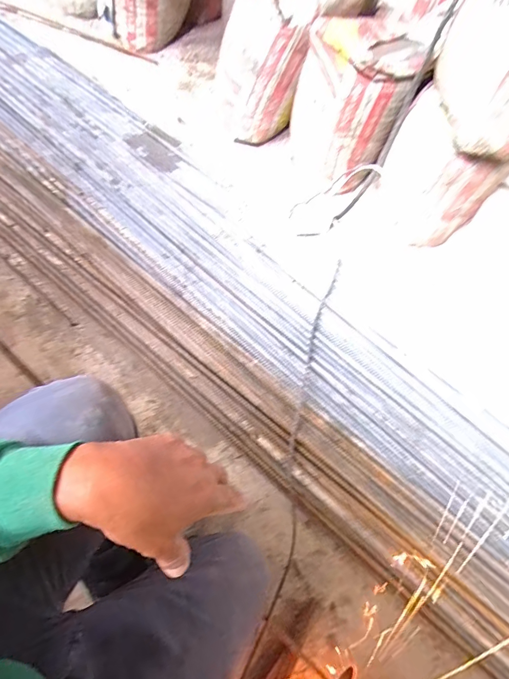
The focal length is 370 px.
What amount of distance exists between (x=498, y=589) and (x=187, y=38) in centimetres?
198.1

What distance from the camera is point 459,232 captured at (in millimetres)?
1026

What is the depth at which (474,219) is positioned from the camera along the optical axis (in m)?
1.009

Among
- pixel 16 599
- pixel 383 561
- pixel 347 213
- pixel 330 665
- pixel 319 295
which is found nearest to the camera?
pixel 16 599

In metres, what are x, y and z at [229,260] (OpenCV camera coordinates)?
(-0.064, -0.199, 0.928)

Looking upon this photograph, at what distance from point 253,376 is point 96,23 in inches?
63.58

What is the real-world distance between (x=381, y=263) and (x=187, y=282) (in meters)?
0.517

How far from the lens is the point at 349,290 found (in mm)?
930

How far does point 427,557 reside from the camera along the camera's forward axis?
661mm

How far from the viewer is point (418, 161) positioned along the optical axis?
3.053ft

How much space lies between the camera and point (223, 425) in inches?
30.89

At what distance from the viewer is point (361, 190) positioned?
104.9 centimetres

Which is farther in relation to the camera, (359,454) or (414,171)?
(414,171)

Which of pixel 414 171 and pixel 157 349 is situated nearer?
pixel 157 349

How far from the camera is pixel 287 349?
836 millimetres

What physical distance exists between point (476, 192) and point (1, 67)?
1.305 metres

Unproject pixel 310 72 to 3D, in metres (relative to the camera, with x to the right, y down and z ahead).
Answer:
(0.152, -0.728, 1.011)

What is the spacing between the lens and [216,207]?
972 millimetres

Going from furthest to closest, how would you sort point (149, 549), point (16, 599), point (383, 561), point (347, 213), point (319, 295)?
point (347, 213)
point (319, 295)
point (383, 561)
point (16, 599)
point (149, 549)

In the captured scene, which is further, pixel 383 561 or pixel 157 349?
pixel 157 349

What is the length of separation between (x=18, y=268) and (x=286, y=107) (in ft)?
2.904

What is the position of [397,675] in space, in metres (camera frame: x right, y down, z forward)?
(0.241, 0.565, 0.623)

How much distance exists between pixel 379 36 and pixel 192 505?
3.937 feet
